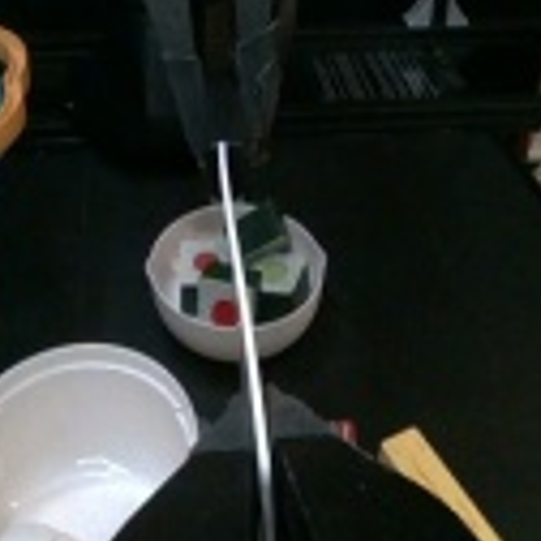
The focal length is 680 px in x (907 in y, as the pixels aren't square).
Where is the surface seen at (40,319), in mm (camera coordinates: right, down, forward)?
(-153, 25, 443)

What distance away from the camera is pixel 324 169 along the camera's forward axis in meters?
0.593

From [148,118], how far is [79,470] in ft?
1.026

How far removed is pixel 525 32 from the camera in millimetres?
766

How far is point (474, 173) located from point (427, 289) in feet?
0.502

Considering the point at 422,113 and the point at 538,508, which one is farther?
the point at 422,113

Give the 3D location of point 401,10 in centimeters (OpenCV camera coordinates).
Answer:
(15.3, -22.9, 80.6)

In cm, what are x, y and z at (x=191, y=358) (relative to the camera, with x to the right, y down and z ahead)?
(-5.1, 4.2, 42.6)

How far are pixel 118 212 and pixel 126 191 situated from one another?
0.084 feet

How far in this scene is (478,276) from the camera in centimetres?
50.2

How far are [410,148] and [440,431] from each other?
28.3cm

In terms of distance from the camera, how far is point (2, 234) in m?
0.507

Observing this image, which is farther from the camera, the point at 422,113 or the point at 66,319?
the point at 422,113

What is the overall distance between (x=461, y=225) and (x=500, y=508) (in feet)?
0.740

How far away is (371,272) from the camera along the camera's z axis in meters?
0.500

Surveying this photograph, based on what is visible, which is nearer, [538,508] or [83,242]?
[538,508]

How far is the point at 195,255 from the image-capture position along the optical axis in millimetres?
472

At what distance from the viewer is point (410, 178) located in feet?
1.945

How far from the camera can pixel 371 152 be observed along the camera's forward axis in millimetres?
620

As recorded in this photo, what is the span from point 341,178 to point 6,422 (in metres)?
0.342

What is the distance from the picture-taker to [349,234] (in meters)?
0.530
